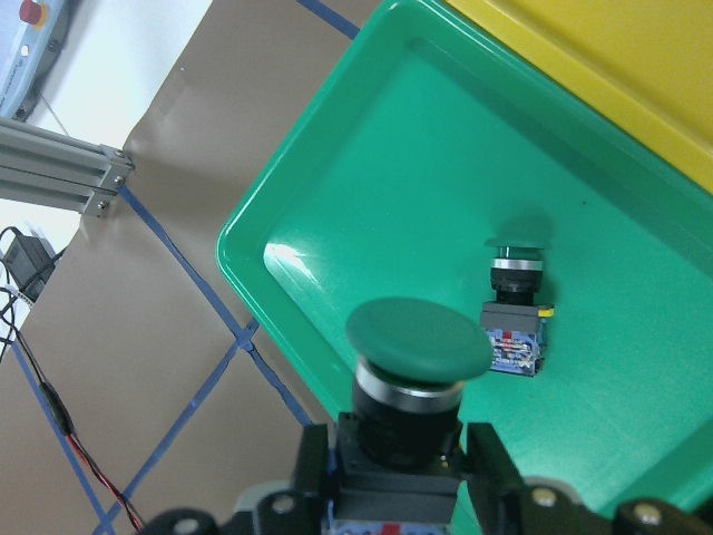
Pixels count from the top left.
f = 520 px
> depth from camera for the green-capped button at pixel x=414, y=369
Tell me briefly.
Somewhere near 12.9 centimeters.
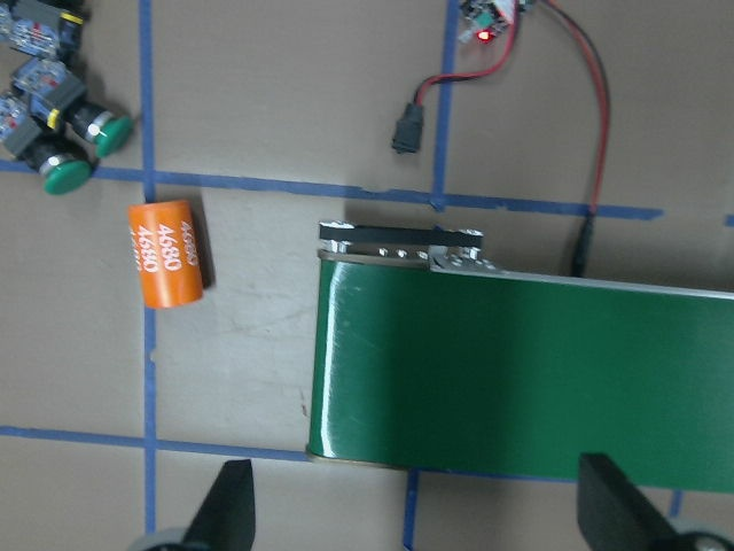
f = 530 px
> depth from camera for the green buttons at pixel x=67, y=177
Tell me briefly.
Somewhere near 42.1 centimeters.
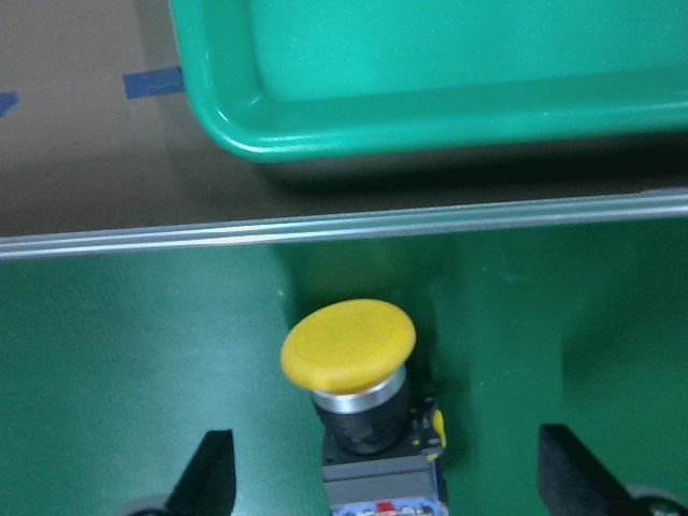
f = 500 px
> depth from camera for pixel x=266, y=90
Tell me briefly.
Somewhere near 20.2 centimeters.
